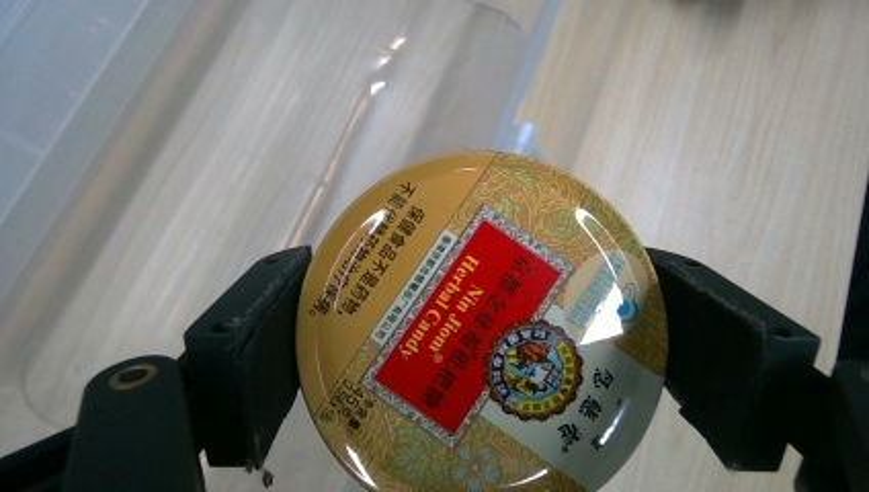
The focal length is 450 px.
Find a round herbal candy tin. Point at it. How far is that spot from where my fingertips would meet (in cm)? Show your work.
Where the fingertips would meet: at (472, 275), depth ≈ 11.4 cm
Round herbal candy tin: at (480, 343), depth ≈ 7.8 cm
Ahead = object depth - fingertip depth = 7.8 - 11.4 = -3.6 cm
Right of the fingertips ≈ -0.2 cm
Down from the fingertips ≈ 1.0 cm
Straight-line distance = √(ahead² + right² + down²) = √((-3.6)² + (-0.2)² + 1.0²) = 3.7 cm
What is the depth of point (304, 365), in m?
0.079
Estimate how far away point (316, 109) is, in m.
0.256
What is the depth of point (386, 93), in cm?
26.0
